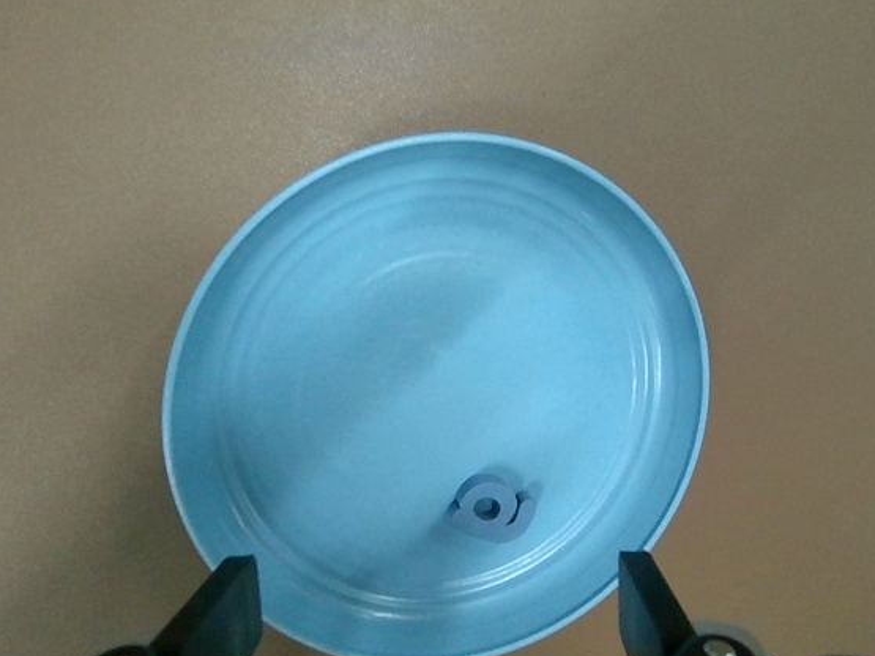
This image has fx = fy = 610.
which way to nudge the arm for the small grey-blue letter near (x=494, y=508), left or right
right
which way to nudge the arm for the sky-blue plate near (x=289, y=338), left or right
left
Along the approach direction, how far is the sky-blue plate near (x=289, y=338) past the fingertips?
58 millimetres
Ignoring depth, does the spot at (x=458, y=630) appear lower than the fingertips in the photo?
yes
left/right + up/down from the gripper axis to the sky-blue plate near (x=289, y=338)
left 56 millimetres, then up 54 millimetres
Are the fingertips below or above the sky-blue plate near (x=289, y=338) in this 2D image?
below
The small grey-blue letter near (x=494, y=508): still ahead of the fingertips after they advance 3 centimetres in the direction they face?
yes
